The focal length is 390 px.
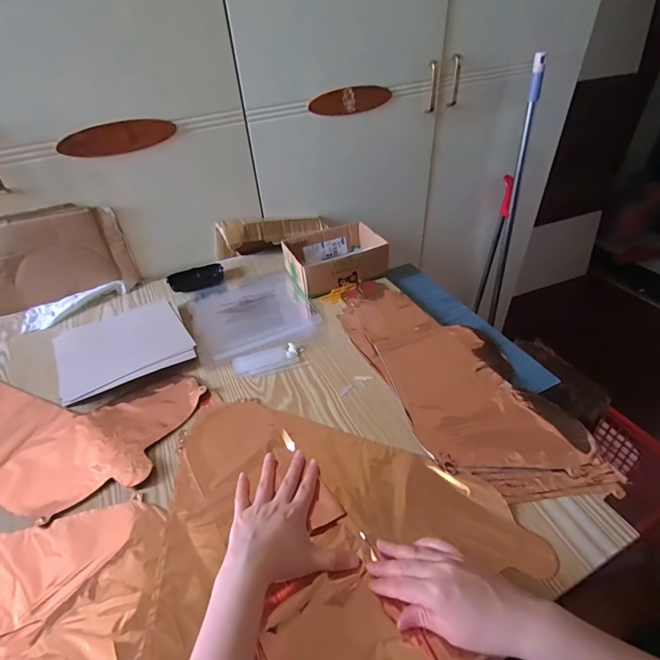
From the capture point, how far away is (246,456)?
507 millimetres

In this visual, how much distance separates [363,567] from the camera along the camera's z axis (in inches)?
15.67

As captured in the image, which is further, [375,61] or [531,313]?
[531,313]

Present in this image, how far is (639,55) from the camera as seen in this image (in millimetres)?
1830

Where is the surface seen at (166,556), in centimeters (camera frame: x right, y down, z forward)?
(-17.6, 24.4, 42.1)

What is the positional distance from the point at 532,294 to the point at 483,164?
4.610ft

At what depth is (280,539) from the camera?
390 mm

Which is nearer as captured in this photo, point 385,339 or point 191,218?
point 385,339

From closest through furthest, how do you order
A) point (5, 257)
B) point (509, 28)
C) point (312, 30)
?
point (5, 257), point (312, 30), point (509, 28)

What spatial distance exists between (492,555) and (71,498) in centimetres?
48.9

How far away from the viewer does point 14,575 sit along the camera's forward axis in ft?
1.37

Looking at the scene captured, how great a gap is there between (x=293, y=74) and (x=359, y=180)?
293mm

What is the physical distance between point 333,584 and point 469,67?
3.850 feet

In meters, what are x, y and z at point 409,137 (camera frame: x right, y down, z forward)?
(0.199, -0.479, 0.974)

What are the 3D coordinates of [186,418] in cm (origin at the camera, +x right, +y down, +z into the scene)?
(-20.5, 12.6, 55.9)

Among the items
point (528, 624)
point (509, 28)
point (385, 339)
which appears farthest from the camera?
point (509, 28)

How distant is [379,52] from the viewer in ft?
2.91

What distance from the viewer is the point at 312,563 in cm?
38.7

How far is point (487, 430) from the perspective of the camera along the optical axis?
0.51 metres

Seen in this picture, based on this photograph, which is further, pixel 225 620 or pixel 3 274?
pixel 3 274

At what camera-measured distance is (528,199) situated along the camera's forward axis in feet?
4.60

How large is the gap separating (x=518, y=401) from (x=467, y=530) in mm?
221

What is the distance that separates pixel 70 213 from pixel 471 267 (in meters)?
1.16
